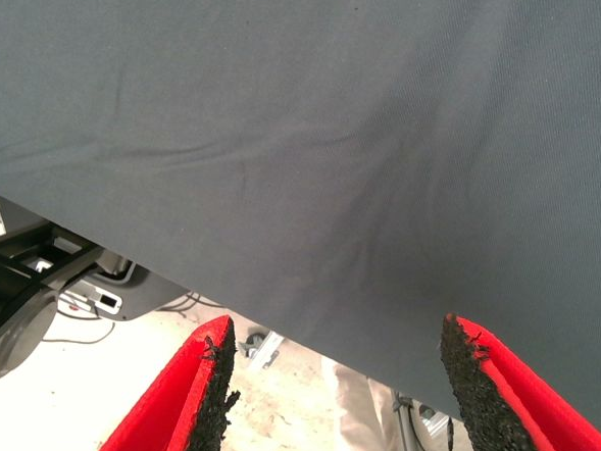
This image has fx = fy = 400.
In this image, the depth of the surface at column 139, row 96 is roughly 21 cm.
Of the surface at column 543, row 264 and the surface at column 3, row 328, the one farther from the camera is the surface at column 3, row 328.
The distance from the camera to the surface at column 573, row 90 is 20 cm.
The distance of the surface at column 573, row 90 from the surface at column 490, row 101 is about 4 cm.
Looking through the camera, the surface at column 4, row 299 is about 47 cm away.
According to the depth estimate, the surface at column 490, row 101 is 20 cm from the camera.
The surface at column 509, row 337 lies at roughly 26 cm from the camera.
